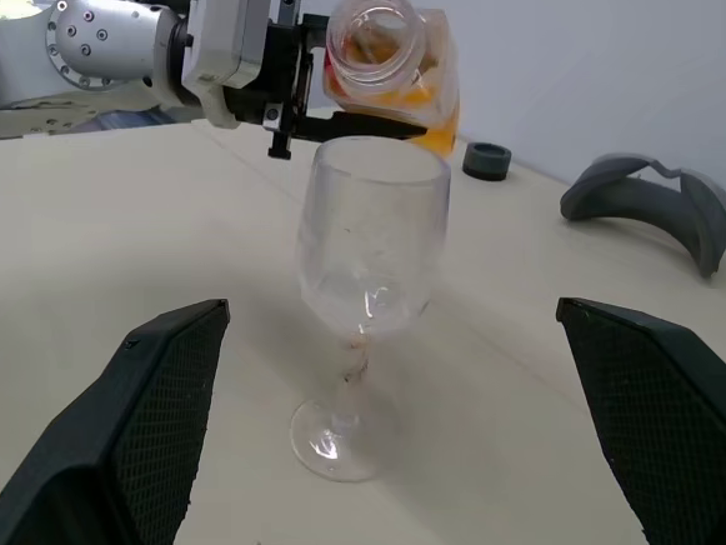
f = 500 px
distance from camera to the drink at x=431, y=105 (inches)? Answer: 9.7 inches
The point at x=303, y=481 is further than the point at x=660, y=425 by how much (inches)? Answer: 7.6 inches
Which sits further from the lens, the point at x=144, y=65 or the point at x=615, y=444? Answer: The point at x=144, y=65
In this picture, how far from the camera is the point at x=90, y=401 (inches)? Answer: 2.5 inches
Does the point at x=406, y=308 lie beyond 4 inches of the camera? Answer: Yes
please estimate depth for the point at x=34, y=74
Report lengths in inches. Answer: 10.2 inches
how far is it the point at x=90, y=401 to the drink at x=431, y=105
Report lengths in inches. Answer: 8.7 inches
